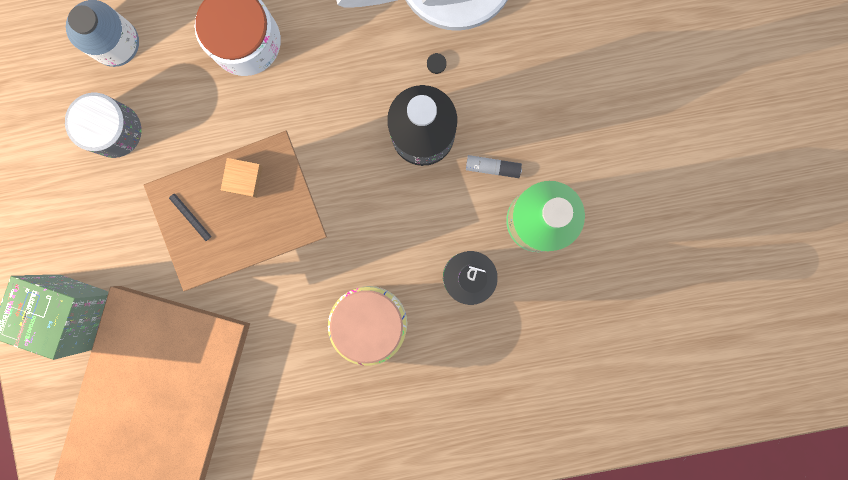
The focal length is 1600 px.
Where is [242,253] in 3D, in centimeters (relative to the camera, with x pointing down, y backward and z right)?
(1.5, -176.3, -20.1)

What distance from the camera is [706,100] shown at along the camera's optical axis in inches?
75.17

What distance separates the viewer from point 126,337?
6.053 feet

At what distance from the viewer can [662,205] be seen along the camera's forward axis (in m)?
1.908

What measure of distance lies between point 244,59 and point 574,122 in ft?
1.329

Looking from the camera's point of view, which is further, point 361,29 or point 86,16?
point 361,29

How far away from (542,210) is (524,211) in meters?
0.069

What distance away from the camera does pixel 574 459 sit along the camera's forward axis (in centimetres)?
190.3

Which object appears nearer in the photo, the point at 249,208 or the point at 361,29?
the point at 249,208

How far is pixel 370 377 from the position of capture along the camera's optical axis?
6.252 feet

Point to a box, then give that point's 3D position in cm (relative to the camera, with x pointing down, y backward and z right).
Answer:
(51,314), at (7.9, -168.5, -39.3)

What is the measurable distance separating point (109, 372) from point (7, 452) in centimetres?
98.3

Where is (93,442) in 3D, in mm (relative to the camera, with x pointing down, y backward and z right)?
(234, -1843, -382)

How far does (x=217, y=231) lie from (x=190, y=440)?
257 mm

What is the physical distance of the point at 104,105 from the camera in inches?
70.45

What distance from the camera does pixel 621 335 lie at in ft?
6.251

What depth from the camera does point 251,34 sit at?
1770mm
